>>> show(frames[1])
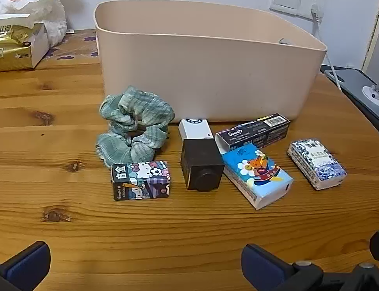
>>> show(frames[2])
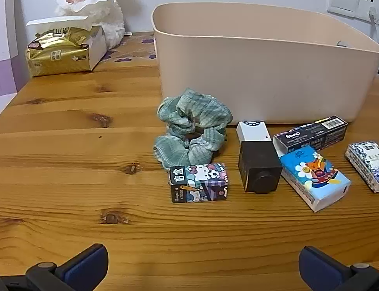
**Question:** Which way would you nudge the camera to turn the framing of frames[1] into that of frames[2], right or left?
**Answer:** left

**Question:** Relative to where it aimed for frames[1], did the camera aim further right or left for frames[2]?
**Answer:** left

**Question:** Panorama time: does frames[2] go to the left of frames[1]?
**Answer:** yes

